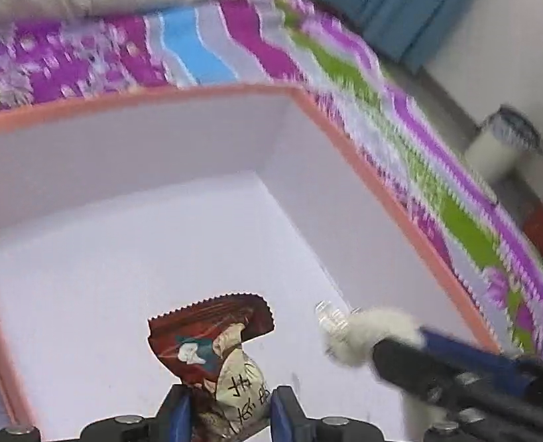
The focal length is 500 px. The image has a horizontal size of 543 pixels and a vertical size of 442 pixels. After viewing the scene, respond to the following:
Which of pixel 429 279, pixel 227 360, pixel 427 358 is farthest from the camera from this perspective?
pixel 429 279

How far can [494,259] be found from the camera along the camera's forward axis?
61.0 cm

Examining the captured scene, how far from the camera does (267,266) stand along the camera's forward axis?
44.8 centimetres

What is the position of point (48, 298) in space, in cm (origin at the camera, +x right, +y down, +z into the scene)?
(-16.7, 5.6, 34.4)

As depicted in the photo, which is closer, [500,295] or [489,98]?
[500,295]

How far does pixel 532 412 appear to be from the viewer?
12.9 centimetres

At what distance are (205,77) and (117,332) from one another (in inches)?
13.81

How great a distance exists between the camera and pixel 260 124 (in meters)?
0.458

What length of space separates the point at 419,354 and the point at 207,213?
310 millimetres

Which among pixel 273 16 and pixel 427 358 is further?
pixel 273 16

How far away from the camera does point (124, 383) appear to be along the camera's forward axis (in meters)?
0.328

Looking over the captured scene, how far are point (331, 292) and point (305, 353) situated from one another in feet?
0.239

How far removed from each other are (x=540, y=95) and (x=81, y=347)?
212.6 cm

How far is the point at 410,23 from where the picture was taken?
205.6 centimetres

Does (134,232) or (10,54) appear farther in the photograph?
(10,54)

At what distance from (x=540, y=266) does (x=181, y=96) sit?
1.895ft

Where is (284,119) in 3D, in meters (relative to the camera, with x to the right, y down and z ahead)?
(0.013, -0.096, 0.466)

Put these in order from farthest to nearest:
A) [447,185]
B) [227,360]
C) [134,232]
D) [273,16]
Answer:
1. [273,16]
2. [447,185]
3. [134,232]
4. [227,360]

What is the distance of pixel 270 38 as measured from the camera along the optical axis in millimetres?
718

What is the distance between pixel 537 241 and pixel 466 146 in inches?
26.03

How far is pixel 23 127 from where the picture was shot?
0.997ft

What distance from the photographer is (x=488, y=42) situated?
1.972 metres

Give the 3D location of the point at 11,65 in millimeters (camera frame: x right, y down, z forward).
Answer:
(-274, -176, 465)
